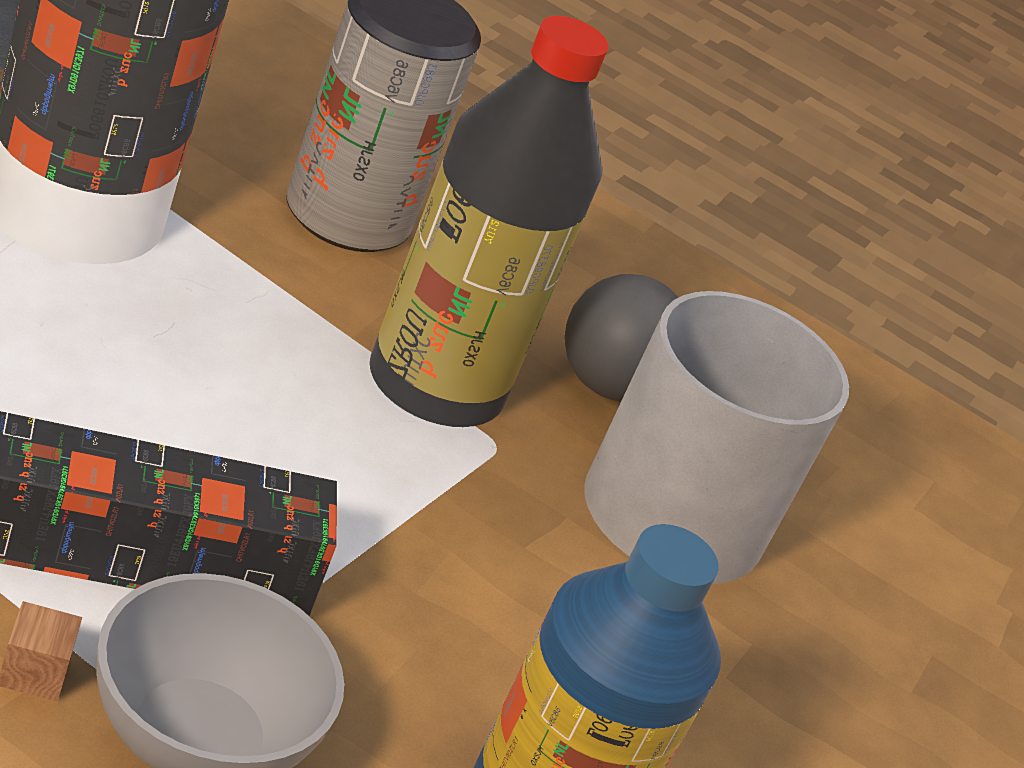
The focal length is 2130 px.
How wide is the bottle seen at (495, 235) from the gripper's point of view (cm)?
6.6

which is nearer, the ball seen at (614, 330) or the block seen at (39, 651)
block

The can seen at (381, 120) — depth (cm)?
100.8

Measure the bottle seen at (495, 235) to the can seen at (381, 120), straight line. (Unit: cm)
12.6

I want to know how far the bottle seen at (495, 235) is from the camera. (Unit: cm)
91.2

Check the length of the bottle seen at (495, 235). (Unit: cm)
19.8

